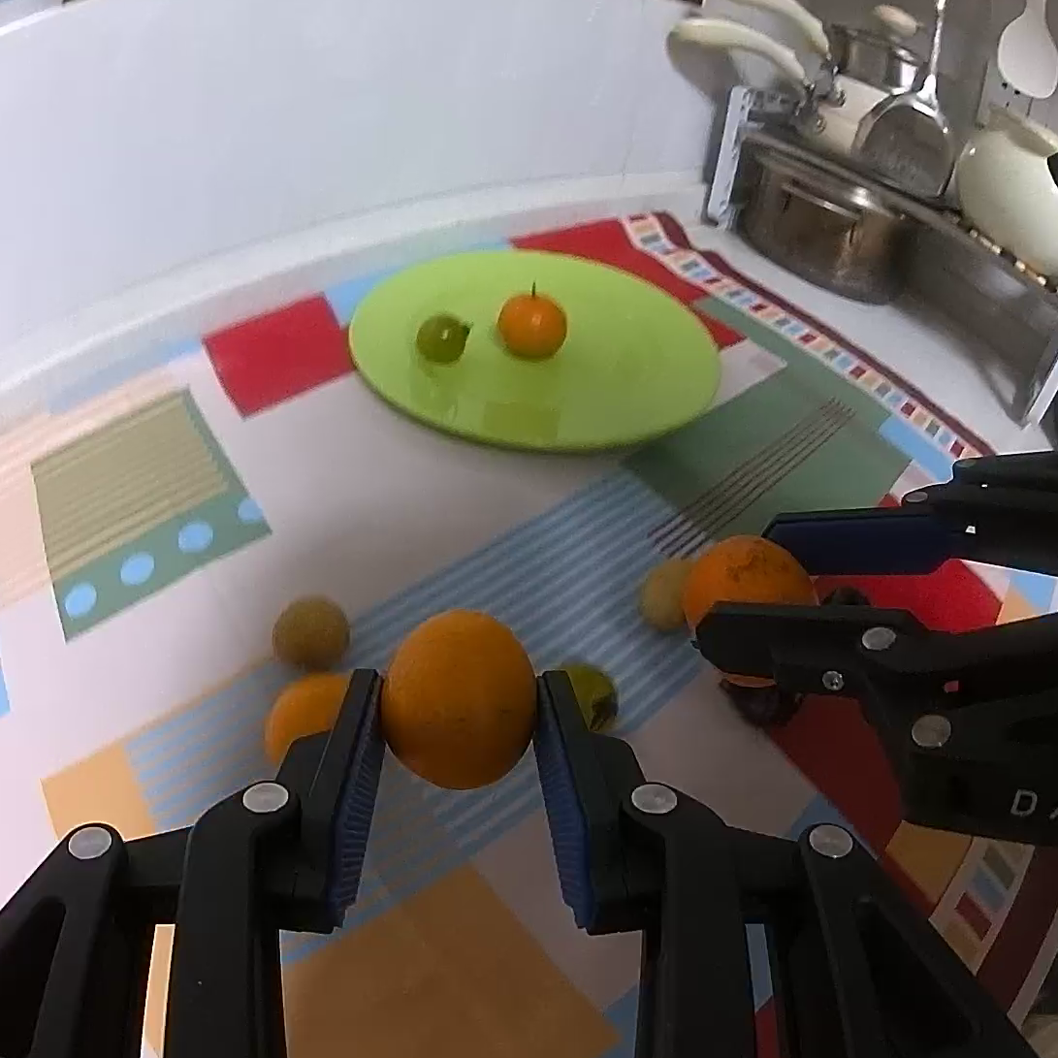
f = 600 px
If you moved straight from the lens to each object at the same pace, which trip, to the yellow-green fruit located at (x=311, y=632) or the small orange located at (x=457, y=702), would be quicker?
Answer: the small orange
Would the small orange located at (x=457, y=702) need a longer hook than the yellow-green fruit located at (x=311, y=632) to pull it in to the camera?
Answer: no
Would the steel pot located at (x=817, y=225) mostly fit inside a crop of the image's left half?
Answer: no
